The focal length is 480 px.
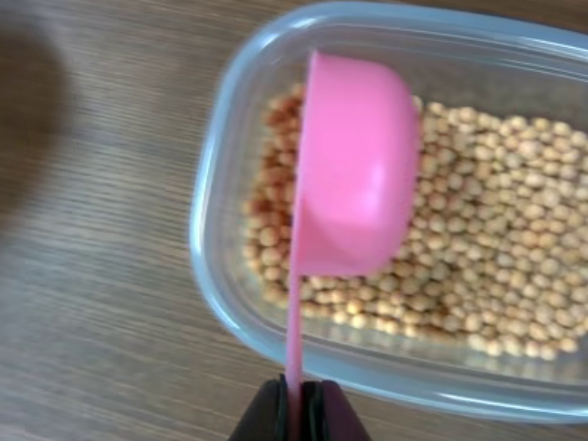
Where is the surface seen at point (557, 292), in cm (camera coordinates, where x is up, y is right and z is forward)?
(-2.7, 9.9, 17.5)

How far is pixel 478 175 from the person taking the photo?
0.597 ft

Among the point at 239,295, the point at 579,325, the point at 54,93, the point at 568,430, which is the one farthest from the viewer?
the point at 54,93

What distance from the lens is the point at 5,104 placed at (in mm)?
232

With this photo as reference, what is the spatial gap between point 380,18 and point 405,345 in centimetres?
10.8

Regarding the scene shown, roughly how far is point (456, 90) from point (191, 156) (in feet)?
0.394

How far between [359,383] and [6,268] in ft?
0.576

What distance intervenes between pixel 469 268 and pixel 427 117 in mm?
61

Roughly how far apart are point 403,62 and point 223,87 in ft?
0.205

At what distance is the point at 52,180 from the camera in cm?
22.6

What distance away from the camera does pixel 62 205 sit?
0.735 ft

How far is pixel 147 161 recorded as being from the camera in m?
0.224

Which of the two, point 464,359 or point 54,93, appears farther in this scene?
point 54,93

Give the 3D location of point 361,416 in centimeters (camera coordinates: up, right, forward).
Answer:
(-8.6, 3.0, 20.5)

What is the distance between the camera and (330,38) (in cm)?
15.5

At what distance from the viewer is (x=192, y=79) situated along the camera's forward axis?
0.749ft

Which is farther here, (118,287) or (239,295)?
(118,287)

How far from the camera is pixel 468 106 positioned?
18.0 centimetres

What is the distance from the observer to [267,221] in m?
0.180

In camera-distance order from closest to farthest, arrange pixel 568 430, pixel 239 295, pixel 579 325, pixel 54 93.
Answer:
pixel 239 295
pixel 579 325
pixel 568 430
pixel 54 93

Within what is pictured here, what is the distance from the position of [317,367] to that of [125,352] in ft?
0.372

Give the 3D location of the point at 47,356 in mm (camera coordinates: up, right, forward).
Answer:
(-62, -112, 216)
